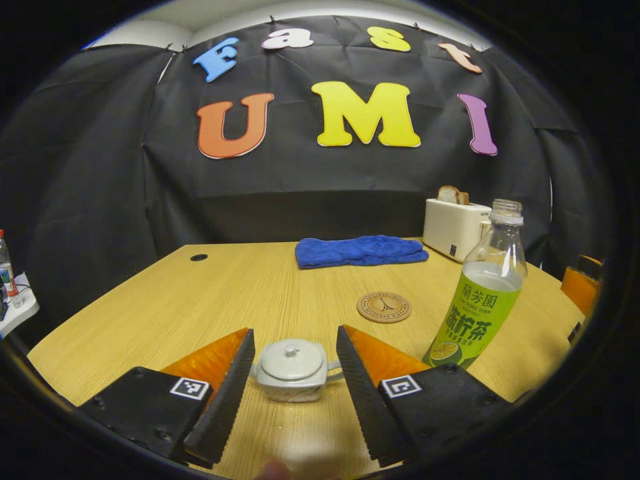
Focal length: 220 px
(1) What depth would a depth sensor at the camera report for the teapot at (293,369)?
Solution: 0.132m
(2) How far away from the viewer does the spot at pixel (377,94) sit?
Solution: 0.564m
(3) What's the range from the camera to the spot at pixel (359,343)?
Solution: 0.117m
(4) Let me know the depth of the spot at pixel (313,350).
Solution: 0.151m
(5) From where this photo was taken, how far away is the spot at pixel (263,330)?
Solution: 0.265m
